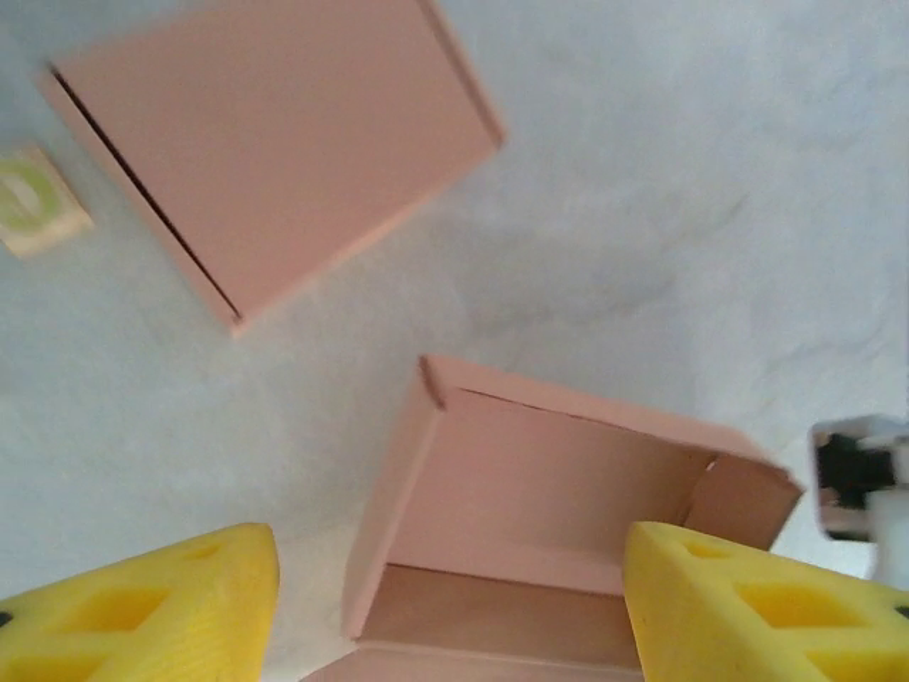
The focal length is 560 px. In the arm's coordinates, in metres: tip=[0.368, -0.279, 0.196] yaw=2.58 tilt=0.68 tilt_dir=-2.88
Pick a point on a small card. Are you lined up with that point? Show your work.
Small card: at (29, 206)
Going straight down, the gripper lands at: (256, 434)
Offset right in the picture ≈ -0.082 m
Offset up in the picture ≈ 0.089 m
Picture right, in the arm's axes = (cos(yaw), sin(yaw)) = (cos(2.58), sin(2.58)) = (-0.846, 0.533)
Picture up, in the arm's axes = (-sin(yaw), cos(yaw)) = (-0.533, -0.846)
Move = offset right × picture right + offset up × picture up = -0.082 × (-0.846, 0.533) + 0.089 × (-0.533, -0.846) = (0.022, -0.119) m
New position = tip + move = (0.368, -0.279) + (0.022, -0.119) = (0.390, -0.398) m
Distance to move = √(0.022² + (-0.119)²) = 0.121 m
Lined up (within 0.02 m)? 0.121 ≥ 0.02, so no
